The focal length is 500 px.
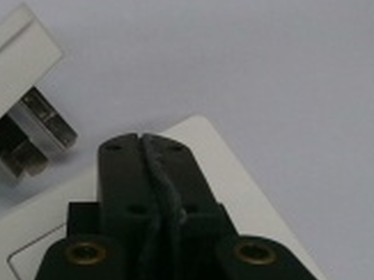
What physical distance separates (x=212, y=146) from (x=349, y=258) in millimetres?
60

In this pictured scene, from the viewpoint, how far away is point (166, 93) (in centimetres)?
16.2

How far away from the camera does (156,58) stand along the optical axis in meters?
0.167

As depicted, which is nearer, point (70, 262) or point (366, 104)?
point (70, 262)

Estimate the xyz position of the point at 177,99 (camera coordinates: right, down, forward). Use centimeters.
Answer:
(-0.4, -1.3, 16.2)

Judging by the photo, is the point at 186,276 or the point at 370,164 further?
the point at 370,164

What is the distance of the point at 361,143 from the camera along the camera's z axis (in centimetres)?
17.9

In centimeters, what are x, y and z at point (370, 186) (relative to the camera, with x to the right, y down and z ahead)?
(5.8, 1.6, 17.1)

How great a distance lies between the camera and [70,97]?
0.149m

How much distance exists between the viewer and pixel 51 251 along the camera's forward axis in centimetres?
7.1

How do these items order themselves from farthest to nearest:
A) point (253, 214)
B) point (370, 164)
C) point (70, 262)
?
point (370, 164), point (253, 214), point (70, 262)

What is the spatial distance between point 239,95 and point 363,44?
6.1cm

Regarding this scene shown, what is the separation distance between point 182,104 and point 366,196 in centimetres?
6.5

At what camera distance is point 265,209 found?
0.126 meters

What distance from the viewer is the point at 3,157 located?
12.2 centimetres

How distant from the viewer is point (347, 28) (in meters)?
0.203

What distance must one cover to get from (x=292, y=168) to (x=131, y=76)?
59mm

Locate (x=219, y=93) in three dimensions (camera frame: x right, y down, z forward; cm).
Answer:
(1.0, -1.5, 16.9)

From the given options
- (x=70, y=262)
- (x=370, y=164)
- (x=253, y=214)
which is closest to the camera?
(x=70, y=262)

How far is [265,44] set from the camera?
0.185 metres

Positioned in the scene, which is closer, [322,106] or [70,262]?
[70,262]

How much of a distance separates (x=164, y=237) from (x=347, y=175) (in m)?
0.103

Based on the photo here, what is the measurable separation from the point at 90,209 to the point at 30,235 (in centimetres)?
2.5
